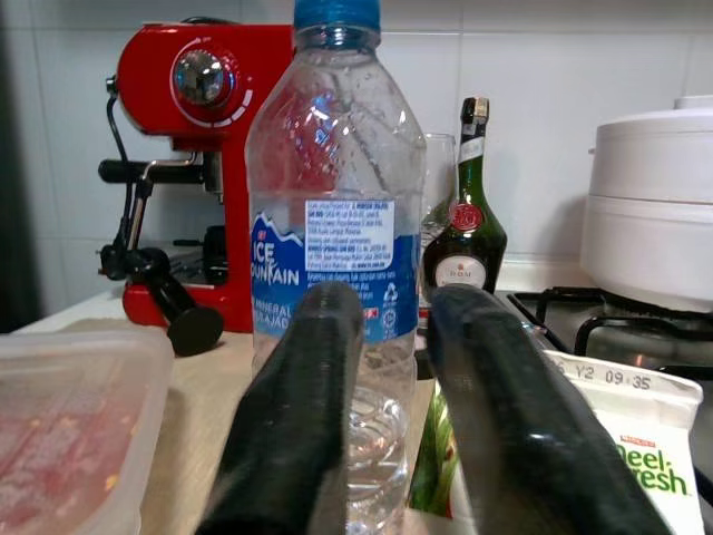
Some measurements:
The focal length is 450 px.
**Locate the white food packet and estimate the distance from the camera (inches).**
(625, 440), 5 inches

